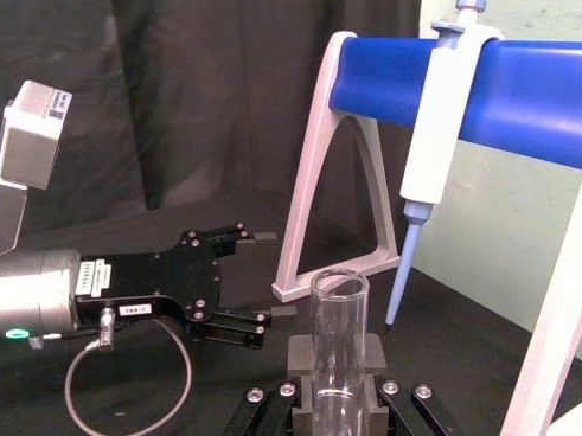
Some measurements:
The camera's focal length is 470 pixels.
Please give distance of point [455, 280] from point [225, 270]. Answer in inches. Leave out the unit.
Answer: 20.5
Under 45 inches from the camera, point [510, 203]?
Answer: yes
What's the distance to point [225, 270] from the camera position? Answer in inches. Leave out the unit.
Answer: 22.4
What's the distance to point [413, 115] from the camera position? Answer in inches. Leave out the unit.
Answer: 14.0
